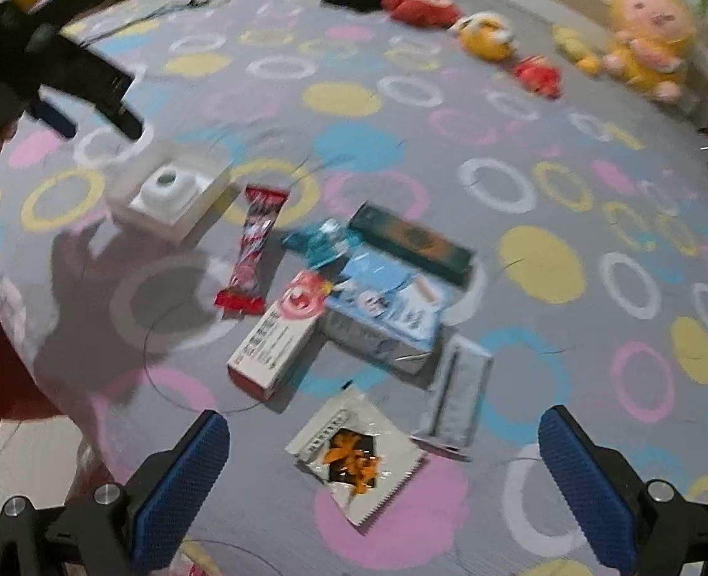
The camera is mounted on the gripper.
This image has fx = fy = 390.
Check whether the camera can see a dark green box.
yes
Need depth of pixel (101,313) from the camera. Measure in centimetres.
27.1
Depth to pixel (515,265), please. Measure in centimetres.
38.1
